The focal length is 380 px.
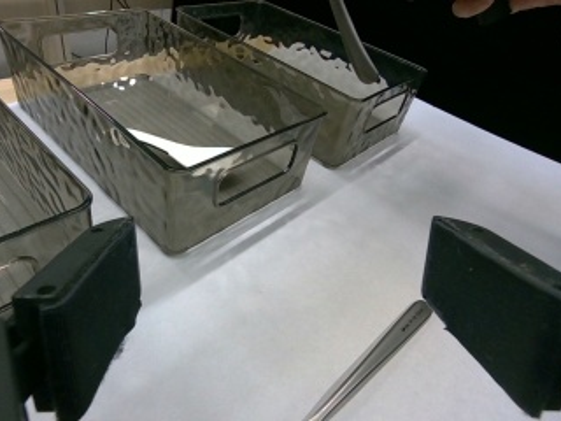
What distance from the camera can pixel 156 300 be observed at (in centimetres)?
23.4

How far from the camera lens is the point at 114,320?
0.080 m

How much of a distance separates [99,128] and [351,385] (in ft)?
0.758

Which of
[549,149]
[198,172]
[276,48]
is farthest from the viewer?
[549,149]

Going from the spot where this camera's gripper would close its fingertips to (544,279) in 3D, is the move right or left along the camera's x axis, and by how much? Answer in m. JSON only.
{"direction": "right", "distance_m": 0.045}

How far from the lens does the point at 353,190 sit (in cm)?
36.8

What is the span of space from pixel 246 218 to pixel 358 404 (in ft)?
0.506

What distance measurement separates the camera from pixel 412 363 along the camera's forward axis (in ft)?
0.795

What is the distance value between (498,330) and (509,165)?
468 mm

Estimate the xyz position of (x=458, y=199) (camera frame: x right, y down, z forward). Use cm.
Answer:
(17.8, -1.1, 39.5)

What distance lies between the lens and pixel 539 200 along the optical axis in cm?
42.7

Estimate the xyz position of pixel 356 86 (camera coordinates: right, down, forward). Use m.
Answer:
(0.096, -0.158, 0.494)

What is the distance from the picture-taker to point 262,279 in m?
0.265

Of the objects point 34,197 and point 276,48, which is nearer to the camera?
point 34,197

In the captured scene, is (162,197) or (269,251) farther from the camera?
(269,251)

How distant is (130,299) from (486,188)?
0.422 m

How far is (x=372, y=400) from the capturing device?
0.219 m

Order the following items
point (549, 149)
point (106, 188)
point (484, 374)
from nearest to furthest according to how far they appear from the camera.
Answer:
1. point (484, 374)
2. point (106, 188)
3. point (549, 149)

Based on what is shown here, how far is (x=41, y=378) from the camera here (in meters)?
0.063

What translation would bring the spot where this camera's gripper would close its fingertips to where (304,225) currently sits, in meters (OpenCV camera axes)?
(0.018, 0.005, 0.203)

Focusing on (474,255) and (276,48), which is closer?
(474,255)

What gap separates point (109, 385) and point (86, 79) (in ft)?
1.116

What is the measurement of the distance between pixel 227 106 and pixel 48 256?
250 millimetres

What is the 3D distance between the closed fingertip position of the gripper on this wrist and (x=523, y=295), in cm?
6.1

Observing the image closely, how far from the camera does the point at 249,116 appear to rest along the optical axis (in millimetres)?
369

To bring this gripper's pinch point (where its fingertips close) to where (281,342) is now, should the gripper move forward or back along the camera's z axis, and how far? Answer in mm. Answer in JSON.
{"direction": "forward", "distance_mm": 118}

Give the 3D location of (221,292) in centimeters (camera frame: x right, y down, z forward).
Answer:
(-3.9, 5.4, 25.0)
